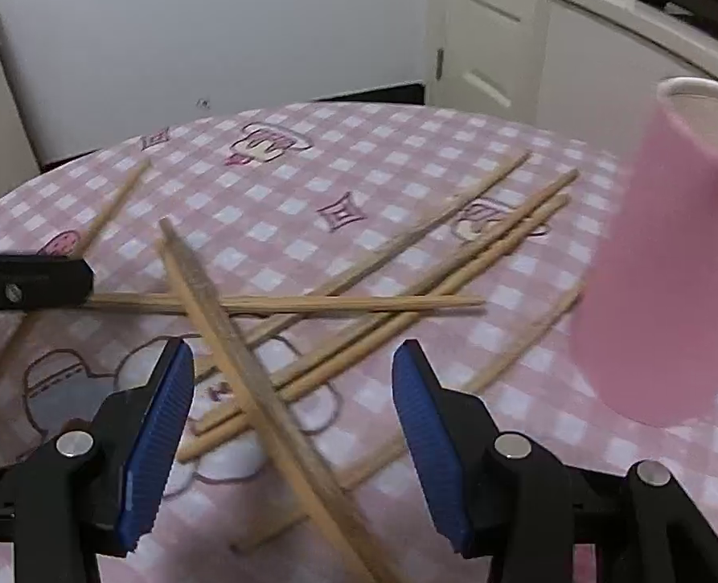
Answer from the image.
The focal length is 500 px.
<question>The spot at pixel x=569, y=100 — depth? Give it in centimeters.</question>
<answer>Looks like 48.3 cm.</answer>
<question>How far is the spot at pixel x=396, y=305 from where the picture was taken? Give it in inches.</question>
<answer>Depth: 8.2 in.</answer>
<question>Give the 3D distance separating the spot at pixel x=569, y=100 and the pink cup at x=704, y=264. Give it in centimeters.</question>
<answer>I get 43.4 cm.</answer>
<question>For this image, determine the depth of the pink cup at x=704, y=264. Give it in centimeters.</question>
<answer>The camera is 12.0 cm from the pink cup at x=704, y=264.</answer>
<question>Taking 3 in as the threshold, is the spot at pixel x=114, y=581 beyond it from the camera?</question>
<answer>yes</answer>
